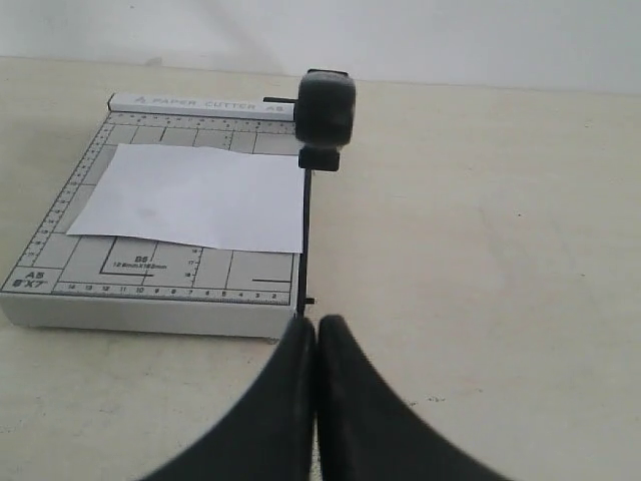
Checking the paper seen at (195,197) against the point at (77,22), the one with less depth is the paper seen at (195,197).
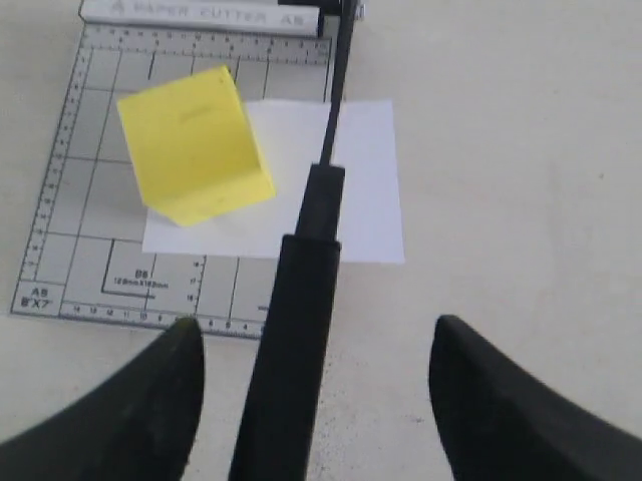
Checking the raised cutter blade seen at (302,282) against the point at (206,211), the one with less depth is the raised cutter blade seen at (302,282).
